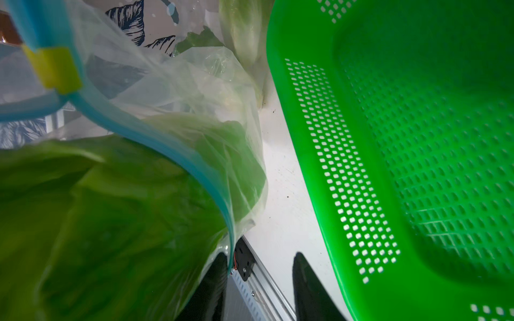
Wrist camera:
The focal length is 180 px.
Input: For alignment with the green tray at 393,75, would you move the gripper left or right? Format: JSON
Output: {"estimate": "right"}
Input: How far must you still advance to be level with the green tray? (Unit: inches) Format: JSON
Output: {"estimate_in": 6.6}
Input: In the wrist cam view, is the green tray up or down from where the gripper points, and by how much? (Unit: inches) Format: JSON Positive means up.
Output: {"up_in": 3.0}
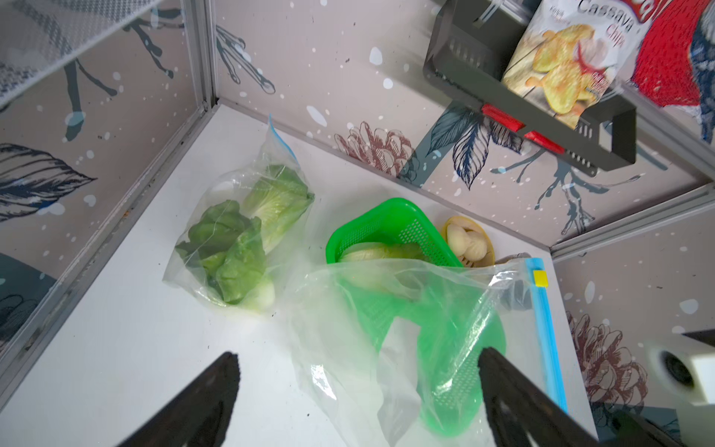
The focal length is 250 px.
Input: For alignment with the bag at 227,255, would you move the gripper left or right? Format: JSON
Output: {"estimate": "left"}
Input: How far must you still advance to be level with the bag at 227,255? (Unit: inches) Format: JSON
Output: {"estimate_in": 8.1}
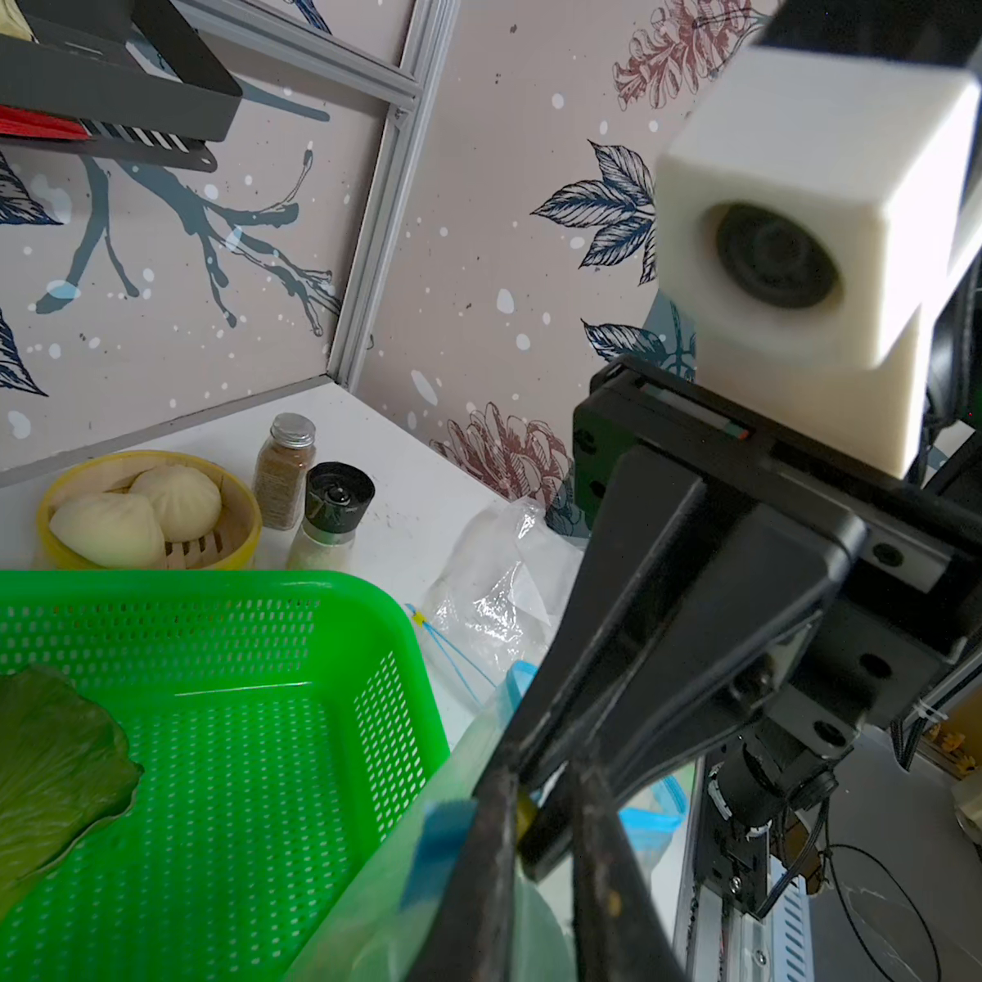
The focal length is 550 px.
Input: For alignment with the green basket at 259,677, would you move the gripper left or right? Format: JSON
Output: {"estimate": "left"}
Input: How far must you still advance to be level with the green basket? (Unit: inches) Format: JSON
Output: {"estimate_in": 11.1}
